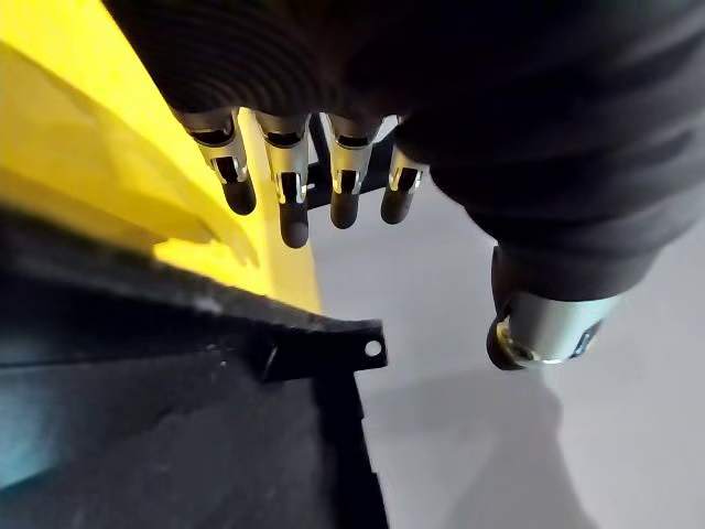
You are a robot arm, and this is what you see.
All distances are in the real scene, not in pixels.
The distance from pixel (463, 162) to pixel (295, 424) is 109 millimetres.
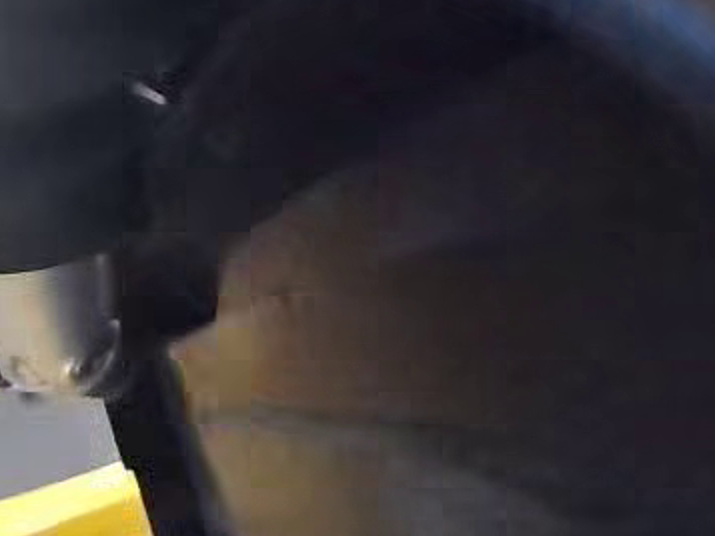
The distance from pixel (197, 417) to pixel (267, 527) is 23 millimetres.
